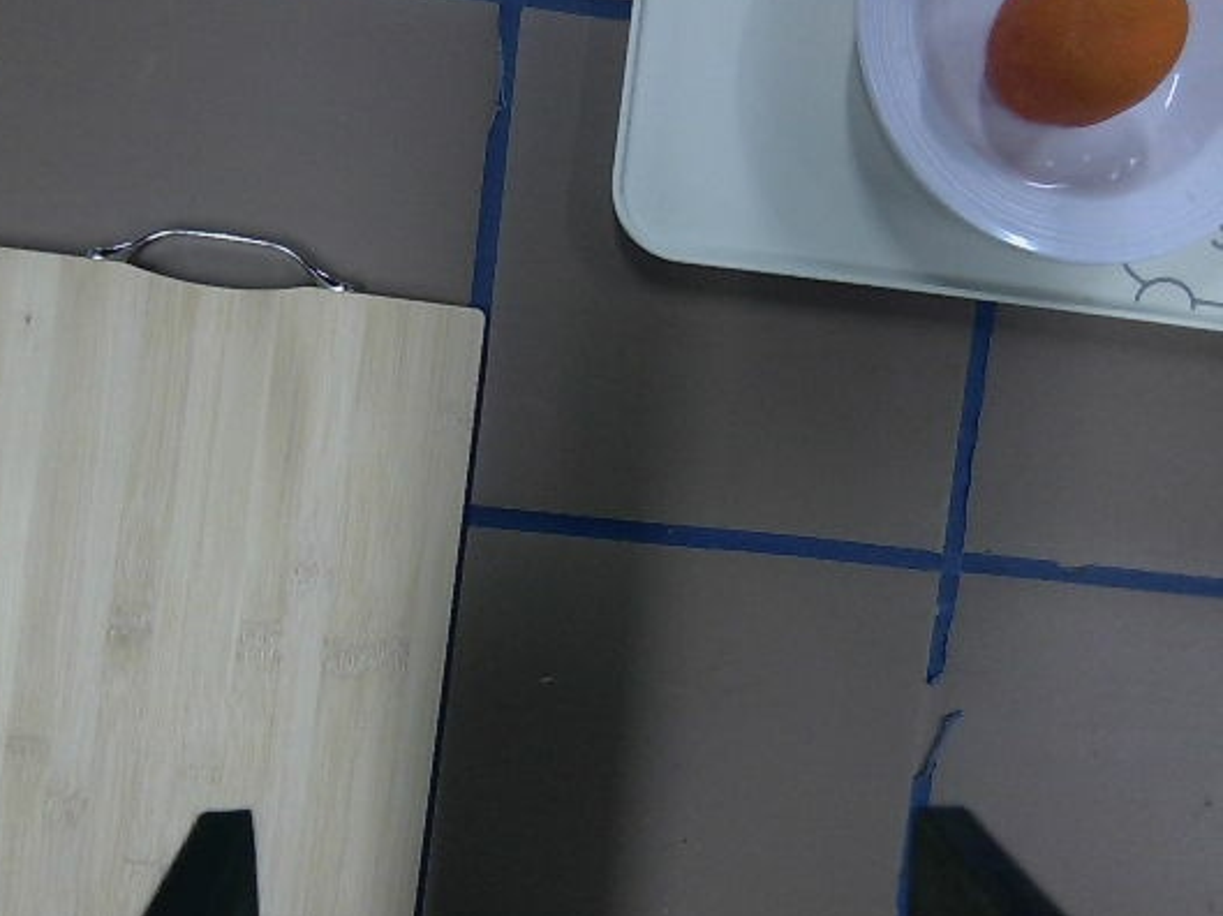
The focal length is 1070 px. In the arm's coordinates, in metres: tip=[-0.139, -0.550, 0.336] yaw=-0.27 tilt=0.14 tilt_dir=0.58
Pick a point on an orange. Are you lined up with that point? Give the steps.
Orange: pixel (1087, 38)
Where the gripper would land: (456, 573)
Gap right in the image ≈ 0.262 m
Gap up in the image ≈ 0.221 m
Image right, in the arm's axes = (cos(yaw), sin(yaw)) = (cos(-0.27), sin(-0.27)) = (0.964, -0.267)
Image up, in the arm's axes = (-sin(yaw), cos(yaw)) = (0.267, 0.964)
Move = gap right * image right + gap up * image up = 0.262 * (0.964, -0.267) + 0.221 * (0.267, 0.964) = (0.312, 0.143) m
Goal = tip + move = (-0.139, -0.550) + (0.312, 0.143) = (0.173, -0.407) m
Length of the move = sqrt(0.312^2 + 0.143^2) = 0.343 m
Lined up (within 0.02 m)? 0.343 >= 0.02, so no
